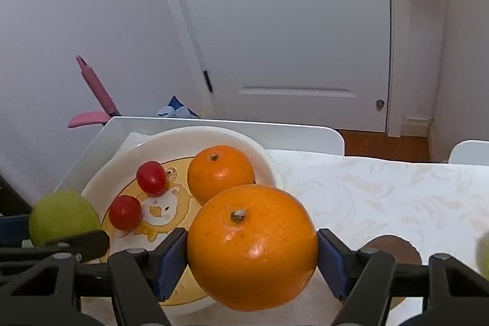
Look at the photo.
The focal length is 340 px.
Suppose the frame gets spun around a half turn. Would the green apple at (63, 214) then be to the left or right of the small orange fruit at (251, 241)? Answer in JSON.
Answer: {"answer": "right"}
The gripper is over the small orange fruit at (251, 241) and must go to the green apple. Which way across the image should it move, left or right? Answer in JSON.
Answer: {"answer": "left"}
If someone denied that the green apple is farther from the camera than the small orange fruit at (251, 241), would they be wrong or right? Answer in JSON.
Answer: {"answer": "wrong"}
